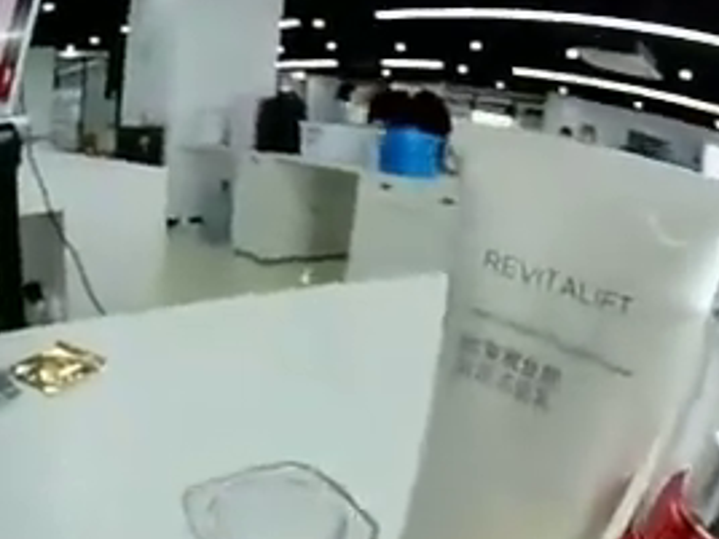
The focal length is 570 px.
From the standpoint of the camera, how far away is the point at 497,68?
5.77 metres

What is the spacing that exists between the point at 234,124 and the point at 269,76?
83.6cm

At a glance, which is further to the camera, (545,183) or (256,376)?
(256,376)

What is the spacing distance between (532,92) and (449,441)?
623.0 cm

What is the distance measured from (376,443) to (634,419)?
0.28 m

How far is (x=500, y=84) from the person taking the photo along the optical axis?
582.4cm

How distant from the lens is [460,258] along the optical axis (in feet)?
0.39

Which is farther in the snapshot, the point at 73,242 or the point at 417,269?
the point at 417,269

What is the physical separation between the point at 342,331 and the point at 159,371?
0.20m

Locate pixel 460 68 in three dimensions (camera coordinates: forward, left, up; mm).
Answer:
(5860, -1131, 2205)

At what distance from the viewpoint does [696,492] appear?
0.08 metres

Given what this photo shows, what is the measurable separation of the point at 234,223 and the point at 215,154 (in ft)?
2.07

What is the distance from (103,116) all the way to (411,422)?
5302mm

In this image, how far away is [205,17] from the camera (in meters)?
4.04

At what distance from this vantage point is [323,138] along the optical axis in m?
3.36

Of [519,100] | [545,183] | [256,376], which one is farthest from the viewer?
[519,100]

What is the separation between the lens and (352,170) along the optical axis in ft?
10.15

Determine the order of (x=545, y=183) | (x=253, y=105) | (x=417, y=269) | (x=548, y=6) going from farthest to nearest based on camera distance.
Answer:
1. (x=548, y=6)
2. (x=253, y=105)
3. (x=417, y=269)
4. (x=545, y=183)

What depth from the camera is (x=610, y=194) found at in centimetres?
9.7

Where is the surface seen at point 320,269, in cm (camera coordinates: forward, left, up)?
(372.4, 25.2, 0.1)

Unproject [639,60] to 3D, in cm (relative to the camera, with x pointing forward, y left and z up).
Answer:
(511.9, -292.9, 228.2)

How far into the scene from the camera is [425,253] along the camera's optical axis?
112.21 inches
